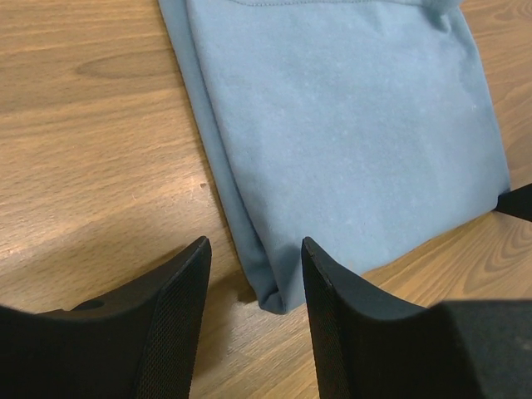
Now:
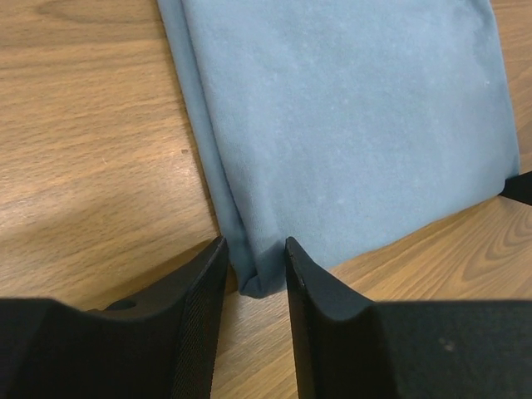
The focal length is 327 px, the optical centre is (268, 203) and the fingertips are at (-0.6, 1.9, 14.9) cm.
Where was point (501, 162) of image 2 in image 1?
[493, 179]
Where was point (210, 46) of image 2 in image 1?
[223, 91]
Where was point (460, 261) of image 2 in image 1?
[460, 274]
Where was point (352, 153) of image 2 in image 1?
[353, 178]
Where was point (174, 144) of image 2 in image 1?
[194, 179]
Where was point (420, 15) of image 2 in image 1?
[408, 51]
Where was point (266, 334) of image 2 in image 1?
[282, 350]
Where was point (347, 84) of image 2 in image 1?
[345, 117]
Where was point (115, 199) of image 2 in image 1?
[143, 231]
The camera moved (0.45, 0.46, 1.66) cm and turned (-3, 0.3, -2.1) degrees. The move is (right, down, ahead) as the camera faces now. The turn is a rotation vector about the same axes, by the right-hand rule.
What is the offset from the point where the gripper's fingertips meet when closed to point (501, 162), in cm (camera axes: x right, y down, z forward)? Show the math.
Match in image 1: (493, 179)
Lens distortion: small
Without the rotation = (493, 179) rotated by (3, -0.3, 2.1) degrees = (493, 170)
Shift in x = 493 - 501 = -8 px, too small to triangulate
Estimated depth ≈ 26.5 cm
Right of the camera ≈ 19.2 cm
Down from the camera ≈ -3.4 cm
Offset = (right, down, depth) - fingertips = (19.2, -3.4, 26.5) - (-0.6, 1.9, 14.9) = (19.8, -5.3, 11.6) cm
Between the fingers? no
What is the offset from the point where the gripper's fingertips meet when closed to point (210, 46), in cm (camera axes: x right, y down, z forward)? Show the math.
Match in image 1: (223, 91)
Lens distortion: small
Without the rotation = (223, 91) rotated by (3, -0.3, 2.1) degrees = (225, 70)
Shift in y = 70 - 46 = 24 px
Pixels from centre = 70 - 203 = -133 px
Depth = (focal length * move down - pixels from centre * move ahead) / shift = (327 * 0.46 - (-133) * 1.66) / 24 = (150.42 - (-220.78)) / 24 = 371.2 / 24 = 15.5 cm
Right of the camera = (x - centre x) * depth / focal length = (210 - 268) * 15.5 / 327 = -2.7 cm
Down from the camera = (y - centre y) * depth / focal length = (46 - 203) * 15.5 / 327 = -7.4 cm
Offset = (right, down, depth) - fingertips = (-2.7, -7.4, 15.5) - (-0.6, 1.9, 14.9) = (-2.1, -9.3, 0.6) cm
Between the fingers? no
